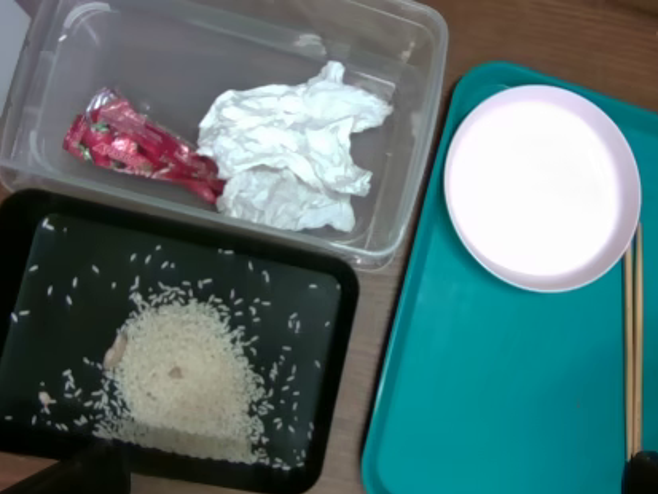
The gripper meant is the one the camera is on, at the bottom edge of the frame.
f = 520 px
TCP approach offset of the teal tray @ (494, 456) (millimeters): 276
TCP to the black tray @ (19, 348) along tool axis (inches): 10.5
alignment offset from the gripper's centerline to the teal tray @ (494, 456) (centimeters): 10.4 to the right, then 26.3 down
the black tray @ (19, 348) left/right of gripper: left
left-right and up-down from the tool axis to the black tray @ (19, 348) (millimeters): 278 to the left, then 145 down
